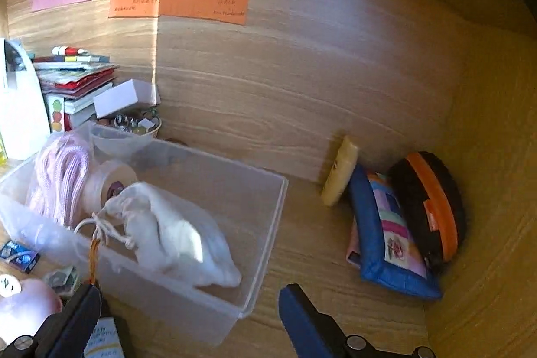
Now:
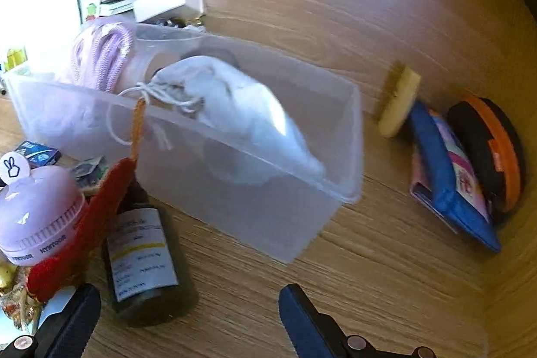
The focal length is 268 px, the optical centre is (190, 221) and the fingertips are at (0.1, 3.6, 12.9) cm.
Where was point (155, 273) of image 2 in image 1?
out of view
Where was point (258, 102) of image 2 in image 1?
[180, 237]
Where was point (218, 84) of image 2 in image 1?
[151, 224]
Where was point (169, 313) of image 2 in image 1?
out of view
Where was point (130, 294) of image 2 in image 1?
out of view
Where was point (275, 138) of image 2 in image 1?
[193, 265]
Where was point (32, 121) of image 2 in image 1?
[13, 227]
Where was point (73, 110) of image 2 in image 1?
[45, 229]
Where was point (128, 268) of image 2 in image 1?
out of view
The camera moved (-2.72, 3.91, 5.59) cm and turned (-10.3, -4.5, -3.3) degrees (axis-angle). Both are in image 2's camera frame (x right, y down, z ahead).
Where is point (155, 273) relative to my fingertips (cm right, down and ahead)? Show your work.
Same point in image 1: out of view, so can't triangulate
Estimated depth ≈ 11.5 cm
Right of the camera = (x − centre x) × depth / focal length = (155 − 190) × 11.5 / 268 = -1.5 cm
Down from the camera = (y − centre y) × depth / focal length = (273 − 221) × 11.5 / 268 = 2.2 cm
From the fingertips = (right, down, depth) − fingertips = (-1.5, 2.2, 11.5) − (0.1, 3.6, 12.9) = (-1.6, -1.4, -1.4) cm
Would closing now pinch that exact spot? maybe
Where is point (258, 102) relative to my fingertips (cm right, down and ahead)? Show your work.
Same point in image 1: (180, 237)
Lens distortion: too large to triangulate
Estimated depth ≈ 12.2 cm
Right of the camera ≈ 3.4 cm
Down from the camera ≈ -6.0 cm
From the fingertips = (right, down, depth) − fingertips = (3.4, -6.0, 12.2) − (0.1, 3.6, 12.9) = (3.3, -9.6, -0.7) cm
Would closing now pinch that exact spot? no
